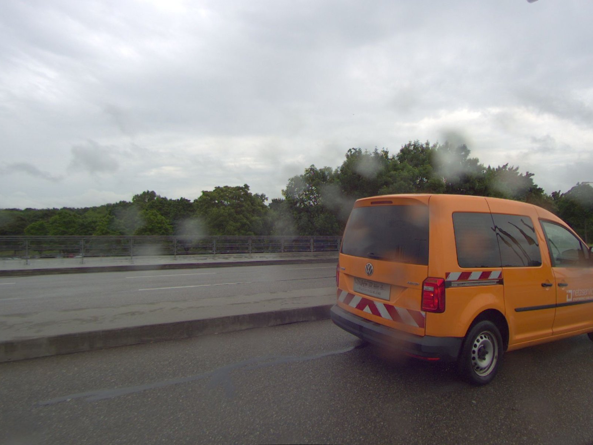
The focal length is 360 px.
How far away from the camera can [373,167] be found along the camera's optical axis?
2874cm

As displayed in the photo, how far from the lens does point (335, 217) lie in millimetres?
2797

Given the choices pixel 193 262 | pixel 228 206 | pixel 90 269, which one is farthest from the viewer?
pixel 228 206

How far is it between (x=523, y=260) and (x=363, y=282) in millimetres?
2317

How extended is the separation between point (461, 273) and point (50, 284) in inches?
406

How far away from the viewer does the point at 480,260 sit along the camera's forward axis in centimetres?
346

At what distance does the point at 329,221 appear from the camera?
2.79m

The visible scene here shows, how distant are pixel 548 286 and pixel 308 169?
1000 inches

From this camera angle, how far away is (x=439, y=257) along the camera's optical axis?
10.5 feet

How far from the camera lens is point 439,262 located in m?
3.16

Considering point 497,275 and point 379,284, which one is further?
point 497,275

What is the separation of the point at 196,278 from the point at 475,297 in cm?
889

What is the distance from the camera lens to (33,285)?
968cm

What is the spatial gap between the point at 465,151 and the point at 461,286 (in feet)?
116

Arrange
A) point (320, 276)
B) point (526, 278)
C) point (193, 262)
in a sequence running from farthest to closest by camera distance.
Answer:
point (193, 262)
point (526, 278)
point (320, 276)

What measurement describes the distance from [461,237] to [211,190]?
208 feet

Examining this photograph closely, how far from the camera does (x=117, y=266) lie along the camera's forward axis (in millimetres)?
15235

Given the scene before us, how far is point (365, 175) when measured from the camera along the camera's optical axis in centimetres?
2868

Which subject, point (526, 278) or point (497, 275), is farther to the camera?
point (526, 278)

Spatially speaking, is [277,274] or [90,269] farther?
[90,269]

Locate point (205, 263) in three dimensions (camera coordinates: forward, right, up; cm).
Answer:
(1697, -420, -184)

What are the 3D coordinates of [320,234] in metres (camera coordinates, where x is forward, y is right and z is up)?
(2.78, 0.18, -0.09)

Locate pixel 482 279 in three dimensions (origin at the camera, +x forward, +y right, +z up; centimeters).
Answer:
(343, 177, -52)
